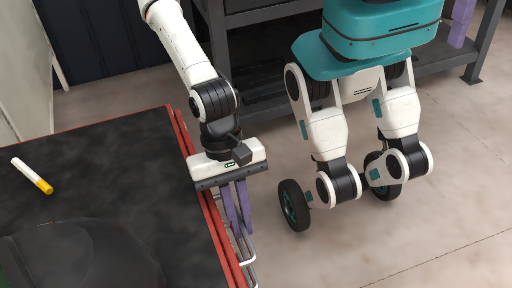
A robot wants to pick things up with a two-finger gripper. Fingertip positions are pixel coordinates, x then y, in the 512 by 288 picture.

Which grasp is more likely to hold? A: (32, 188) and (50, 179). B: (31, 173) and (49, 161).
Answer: A

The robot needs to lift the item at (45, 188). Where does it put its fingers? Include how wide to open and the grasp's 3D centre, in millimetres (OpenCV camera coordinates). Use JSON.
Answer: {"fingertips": [[22, 182], [41, 170]], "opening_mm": 39, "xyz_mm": [-423, 62, 804]}

